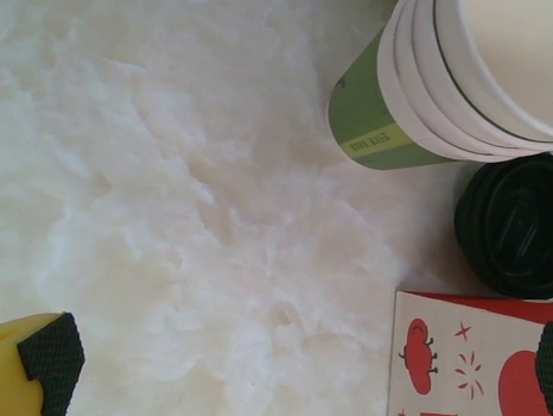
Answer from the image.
If the gripper slid straight sideways into the black lid, which side of the black lid, as the camera sees it, would take the hit, left or right?
left
Which way, right or left, would I slide the gripper in a photo edit to move it toward the black lid?
right
